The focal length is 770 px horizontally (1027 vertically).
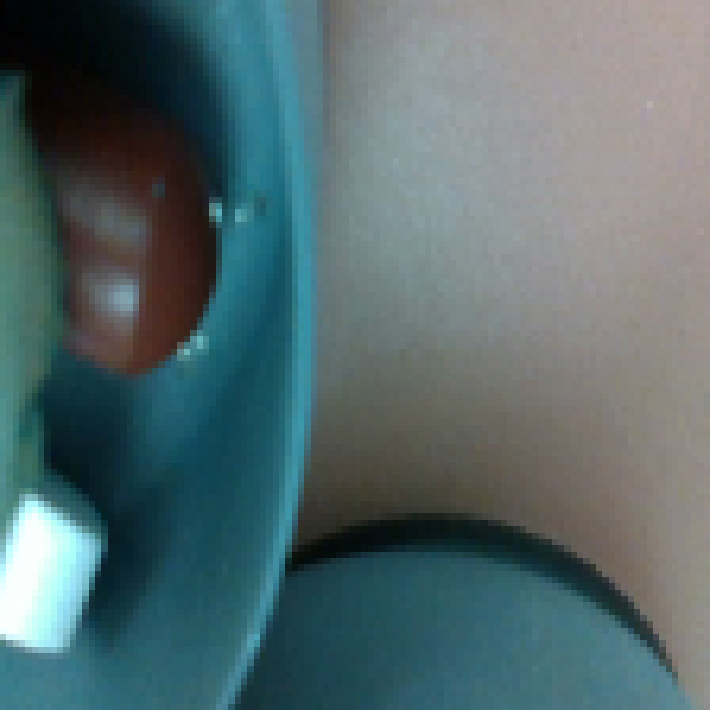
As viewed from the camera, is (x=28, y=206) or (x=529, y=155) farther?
(x=529, y=155)

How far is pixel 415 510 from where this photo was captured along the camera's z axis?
11.0 cm

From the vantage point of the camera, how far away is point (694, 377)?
10.6 cm

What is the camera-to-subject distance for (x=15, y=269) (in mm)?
65

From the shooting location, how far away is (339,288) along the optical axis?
9.7 centimetres

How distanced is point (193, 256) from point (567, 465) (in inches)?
2.28

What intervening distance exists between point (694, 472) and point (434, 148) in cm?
5.3

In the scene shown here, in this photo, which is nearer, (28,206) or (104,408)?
(28,206)

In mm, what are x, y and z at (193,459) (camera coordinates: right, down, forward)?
(-19, 9, 92)

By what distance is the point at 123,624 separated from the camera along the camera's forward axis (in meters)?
0.090

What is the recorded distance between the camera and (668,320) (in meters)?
0.102

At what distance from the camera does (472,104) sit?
0.090 m

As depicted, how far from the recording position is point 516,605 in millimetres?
97

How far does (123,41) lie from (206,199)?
0.016 metres

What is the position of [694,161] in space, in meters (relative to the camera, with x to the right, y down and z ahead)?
(0.041, -0.017, 0.095)

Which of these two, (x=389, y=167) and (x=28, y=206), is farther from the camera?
(x=389, y=167)

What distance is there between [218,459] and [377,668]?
26mm

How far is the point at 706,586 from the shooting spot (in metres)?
0.119

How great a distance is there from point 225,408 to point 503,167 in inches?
1.56

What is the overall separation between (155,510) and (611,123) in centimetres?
6.5

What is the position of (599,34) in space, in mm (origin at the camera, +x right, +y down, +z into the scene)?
(27, -27, 89)
